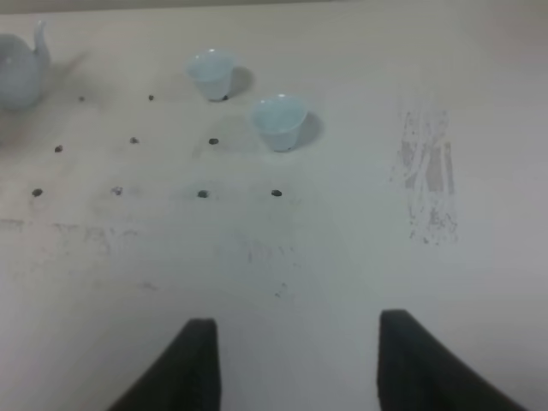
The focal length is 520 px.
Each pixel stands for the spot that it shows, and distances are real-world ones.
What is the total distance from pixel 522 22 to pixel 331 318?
0.459 m

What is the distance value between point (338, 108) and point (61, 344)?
0.352m

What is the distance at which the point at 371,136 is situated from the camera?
528mm

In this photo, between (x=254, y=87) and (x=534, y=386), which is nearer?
(x=534, y=386)

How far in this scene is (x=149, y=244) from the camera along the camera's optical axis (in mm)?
470

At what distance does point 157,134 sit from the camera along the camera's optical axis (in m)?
0.567

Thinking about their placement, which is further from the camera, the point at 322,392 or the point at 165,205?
the point at 165,205

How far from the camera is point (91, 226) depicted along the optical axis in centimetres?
49.1

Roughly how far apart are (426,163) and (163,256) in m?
0.259

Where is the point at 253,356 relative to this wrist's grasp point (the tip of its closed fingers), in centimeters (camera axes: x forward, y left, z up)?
(27.0, 1.9, -8.2)

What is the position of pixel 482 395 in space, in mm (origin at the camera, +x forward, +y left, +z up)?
(82, -32, -29)

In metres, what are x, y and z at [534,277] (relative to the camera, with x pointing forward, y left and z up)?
(0.407, -0.200, -0.055)

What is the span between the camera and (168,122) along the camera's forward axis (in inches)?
22.73

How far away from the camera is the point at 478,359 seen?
371 millimetres

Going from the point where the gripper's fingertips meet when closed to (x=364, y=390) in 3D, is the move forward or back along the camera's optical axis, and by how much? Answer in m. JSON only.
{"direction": "forward", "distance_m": 0.245}

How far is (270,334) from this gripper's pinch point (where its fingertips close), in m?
0.288

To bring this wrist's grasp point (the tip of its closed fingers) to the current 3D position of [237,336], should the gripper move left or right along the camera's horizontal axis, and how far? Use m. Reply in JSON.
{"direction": "left", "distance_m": 0.032}

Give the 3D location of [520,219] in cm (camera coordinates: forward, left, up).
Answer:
(44.4, -20.6, -1.1)

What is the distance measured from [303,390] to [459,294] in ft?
0.464

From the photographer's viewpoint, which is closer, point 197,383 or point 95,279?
point 197,383

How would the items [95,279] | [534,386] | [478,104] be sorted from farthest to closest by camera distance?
[478,104]
[95,279]
[534,386]

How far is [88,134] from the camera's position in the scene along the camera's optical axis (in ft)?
1.902

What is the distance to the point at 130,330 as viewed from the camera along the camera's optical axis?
416 millimetres

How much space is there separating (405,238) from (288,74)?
0.266 m

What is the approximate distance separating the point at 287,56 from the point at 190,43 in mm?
134

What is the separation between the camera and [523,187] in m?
0.465

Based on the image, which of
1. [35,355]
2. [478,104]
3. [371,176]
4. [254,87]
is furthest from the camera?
[254,87]
